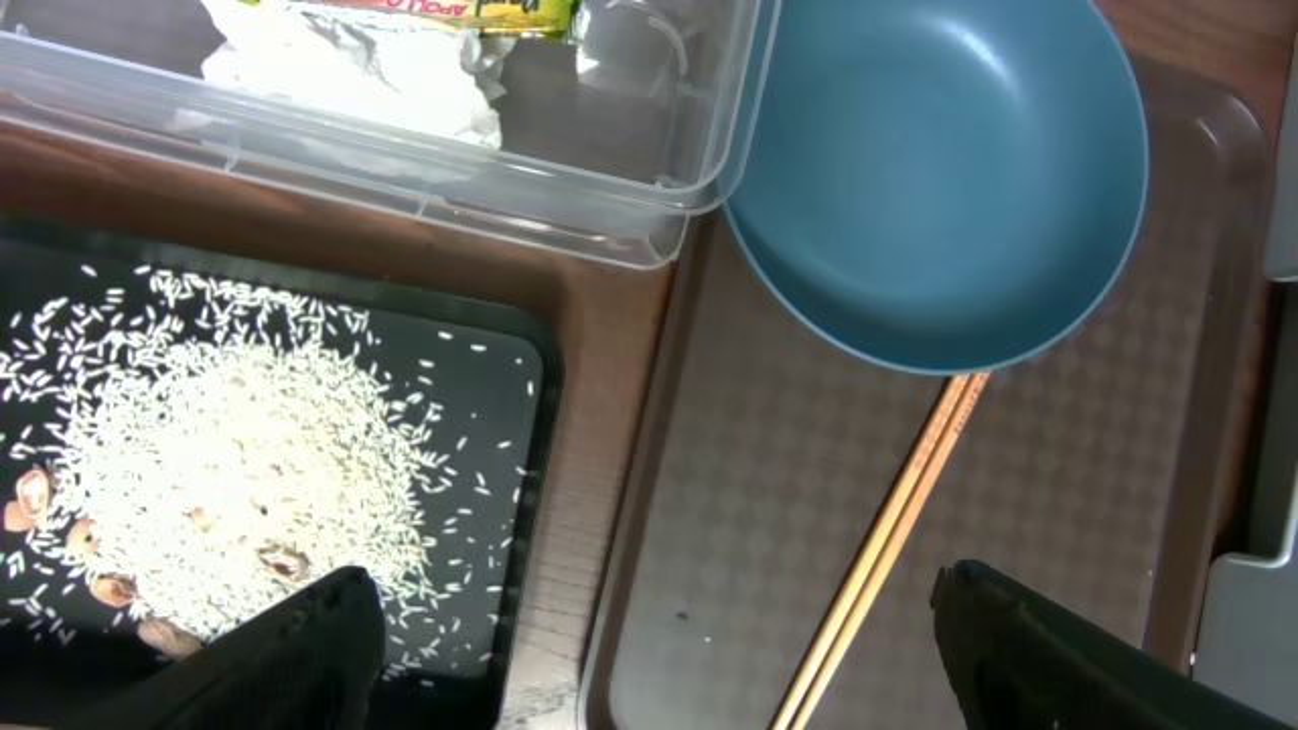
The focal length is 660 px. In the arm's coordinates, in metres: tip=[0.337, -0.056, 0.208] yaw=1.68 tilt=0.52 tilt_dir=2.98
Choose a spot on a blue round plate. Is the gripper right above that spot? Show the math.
Blue round plate: pixel (935, 209)
Where the gripper would land: (580, 458)
Offset right in the image ≈ 0.178 m
Offset up in the image ≈ 0.125 m
Image right, in the arm's axes = (cos(yaw), sin(yaw)) = (cos(1.68), sin(1.68)) = (-0.109, 0.994)
Image up, in the arm's axes = (-sin(yaw), cos(yaw)) = (-0.994, -0.109)
Move = offset right × image right + offset up × image up = 0.178 × (-0.109, 0.994) + 0.125 × (-0.994, -0.109) = (-0.144, 0.163) m
New position = tip + move = (0.337, -0.056) + (-0.144, 0.163) = (0.193, 0.107) m
Length of the move = √((-0.144)² + 0.163²) = 0.217 m
Lined up (within 0.02 m)? 0.217 ≥ 0.02, so no
